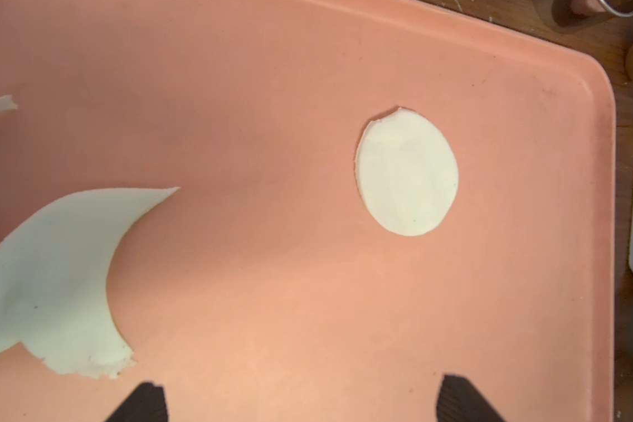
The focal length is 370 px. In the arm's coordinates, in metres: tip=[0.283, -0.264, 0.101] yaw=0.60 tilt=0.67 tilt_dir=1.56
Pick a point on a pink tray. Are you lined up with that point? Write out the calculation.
Pink tray: at (195, 64)
Spot straight below the gripper: (207, 303)
Error right in the image ~ -0.007 m
Error up in the image ~ 0.101 m
Image right, in the arm's axes = (cos(yaw), sin(yaw)) = (cos(0.60), sin(0.60)) = (0.825, 0.565)
Image up, in the arm's axes = (-sin(yaw), cos(yaw)) = (-0.565, 0.825)
Move = error right * image right + error up * image up = -0.007 * (0.825, 0.565) + 0.101 * (-0.565, 0.825) = (-0.063, 0.079) m
Target = tip + move = (0.283, -0.264) + (-0.063, 0.079) = (0.220, -0.185) m
Length of the move = sqrt((-0.063)**2 + 0.079**2) = 0.101 m
Lined up (within 0.02 m)? 0.101 >= 0.02, so no
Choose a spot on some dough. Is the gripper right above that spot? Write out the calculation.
Dough: at (403, 164)
Spot straight below the gripper: (207, 303)
Error right in the image ~ 0.109 m
Error up in the image ~ 0.061 m
Image right, in the arm's axes = (cos(yaw), sin(yaw)) = (cos(0.60), sin(0.60)) = (0.825, 0.565)
Image up, in the arm's axes = (-sin(yaw), cos(yaw)) = (-0.565, 0.825)
Move = error right * image right + error up * image up = 0.109 * (0.825, 0.565) + 0.061 * (-0.565, 0.825) = (0.055, 0.112) m
Target = tip + move = (0.283, -0.264) + (0.055, 0.112) = (0.338, -0.152) m
Length of the move = sqrt(0.055**2 + 0.112**2) = 0.125 m
Lined up (within 0.02 m)? 0.125 >= 0.02, so no
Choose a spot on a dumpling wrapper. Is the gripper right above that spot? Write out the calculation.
Dumpling wrapper: at (47, 268)
Spot straight below the gripper: (207, 303)
Error right in the image ~ -0.062 m
Error up in the image ~ 0.019 m
Image right, in the arm's axes = (cos(yaw), sin(yaw)) = (cos(0.60), sin(0.60)) = (0.825, 0.565)
Image up, in the arm's axes = (-sin(yaw), cos(yaw)) = (-0.565, 0.825)
Move = error right * image right + error up * image up = -0.062 * (0.825, 0.565) + 0.019 * (-0.565, 0.825) = (-0.062, -0.019) m
Target = tip + move = (0.283, -0.264) + (-0.062, -0.019) = (0.221, -0.283) m
Length of the move = sqrt((-0.062)**2 + (-0.019)**2) = 0.065 m
Lined up (within 0.02 m)? 0.065 >= 0.02, so no
